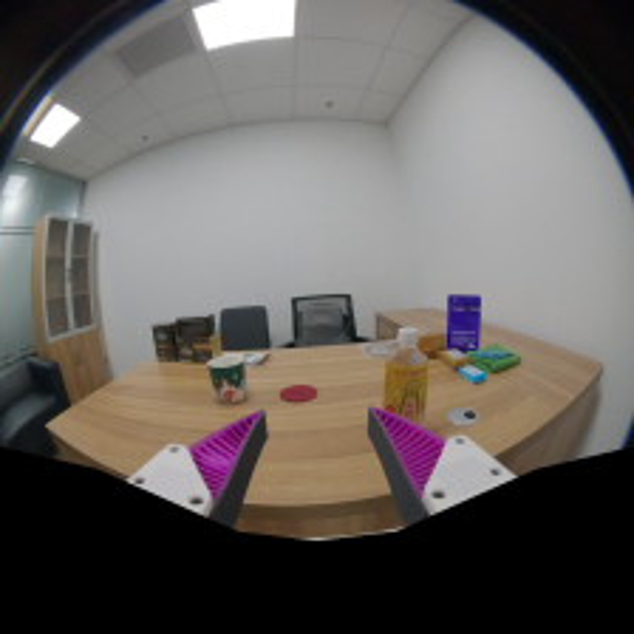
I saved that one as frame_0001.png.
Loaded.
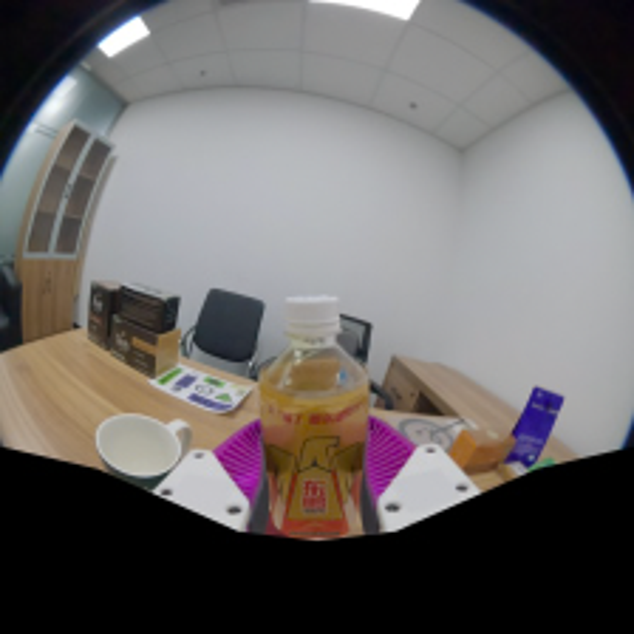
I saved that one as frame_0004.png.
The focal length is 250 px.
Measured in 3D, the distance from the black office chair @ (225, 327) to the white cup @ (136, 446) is 1.26 m.
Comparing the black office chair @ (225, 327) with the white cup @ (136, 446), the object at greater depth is the black office chair.
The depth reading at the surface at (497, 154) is 1.11 m.
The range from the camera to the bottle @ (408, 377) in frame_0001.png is 0.32 m.
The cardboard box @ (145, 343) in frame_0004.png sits 0.41 m from the camera.
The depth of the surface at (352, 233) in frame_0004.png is 1.58 m.
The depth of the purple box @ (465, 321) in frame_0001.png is 0.72 m.
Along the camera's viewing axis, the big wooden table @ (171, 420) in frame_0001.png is 0.42 m out.
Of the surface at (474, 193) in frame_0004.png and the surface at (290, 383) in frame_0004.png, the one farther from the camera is the surface at (474, 193) in frame_0004.png.
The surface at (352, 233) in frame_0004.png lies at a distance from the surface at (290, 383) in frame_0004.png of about 1.61 m.
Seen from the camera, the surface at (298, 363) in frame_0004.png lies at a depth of 0.10 m.
